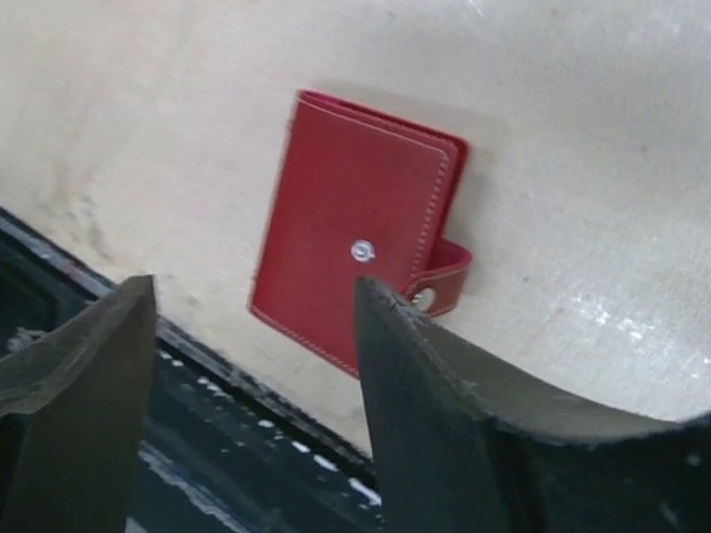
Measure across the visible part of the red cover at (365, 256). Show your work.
Real size: about 10.5 cm
Edge pixels: (339, 366), (398, 119)
Apparent size = sqrt((398 - 339)^2 + (366 - 119)^2) = 254 px
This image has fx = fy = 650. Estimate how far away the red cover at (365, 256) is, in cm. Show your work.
Distance = focal length * real size / apparent size = 650 * 10.5 / 254 = 26.9 cm
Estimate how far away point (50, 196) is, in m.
0.386
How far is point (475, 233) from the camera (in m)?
0.254
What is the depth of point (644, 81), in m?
0.217
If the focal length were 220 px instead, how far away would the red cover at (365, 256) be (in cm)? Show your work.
Distance = focal length * real size / apparent size = 220 * 10.5 / 254 = 9.1 cm
